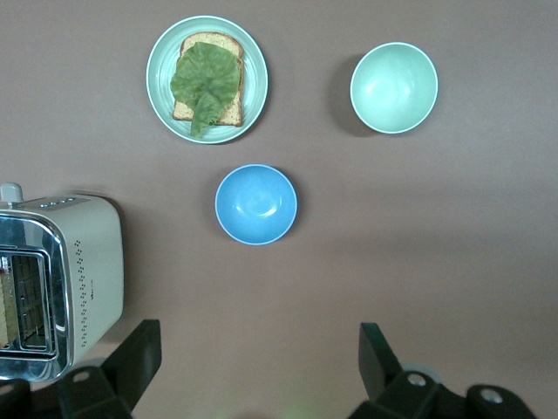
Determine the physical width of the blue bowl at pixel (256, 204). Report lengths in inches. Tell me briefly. The blue bowl at pixel (256, 204): about 5.4 in.
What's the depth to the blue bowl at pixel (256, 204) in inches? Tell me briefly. About 23.8 in.
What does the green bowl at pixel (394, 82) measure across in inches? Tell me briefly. Around 5.2 in across.
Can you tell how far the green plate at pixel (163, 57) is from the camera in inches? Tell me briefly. 21.8 in, roughly.
